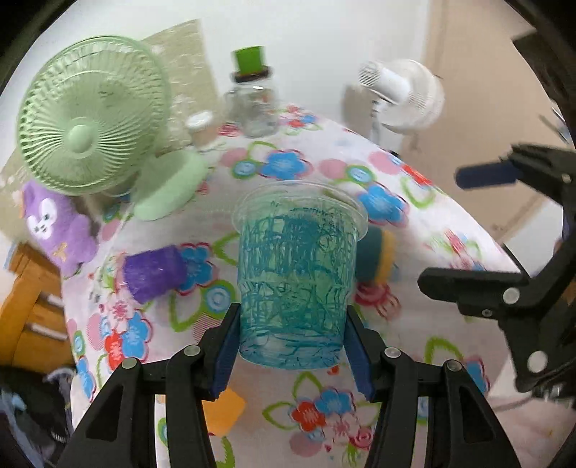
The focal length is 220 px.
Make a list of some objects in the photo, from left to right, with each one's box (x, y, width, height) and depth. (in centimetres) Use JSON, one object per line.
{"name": "purple cylinder", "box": [123, 245, 64, 59], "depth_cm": 22.4}
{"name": "orange block", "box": [202, 388, 44, 49], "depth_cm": 15.8}
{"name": "clear glass jar", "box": [227, 67, 51, 71], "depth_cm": 32.7}
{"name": "white fan", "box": [359, 59, 86, 75], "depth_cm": 48.3}

